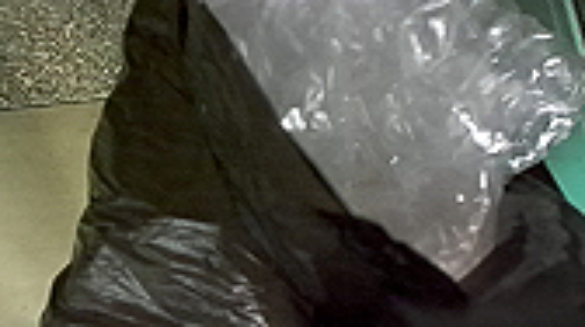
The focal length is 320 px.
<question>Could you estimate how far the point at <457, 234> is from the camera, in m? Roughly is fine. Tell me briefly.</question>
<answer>Looks like 0.13m.</answer>
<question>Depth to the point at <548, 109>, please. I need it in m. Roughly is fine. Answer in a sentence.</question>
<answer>Its depth is about 0.13m.</answer>
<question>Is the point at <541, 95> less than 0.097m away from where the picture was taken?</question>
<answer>No.</answer>
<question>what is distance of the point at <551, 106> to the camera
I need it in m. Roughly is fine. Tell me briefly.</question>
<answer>Depth: 0.13m.</answer>
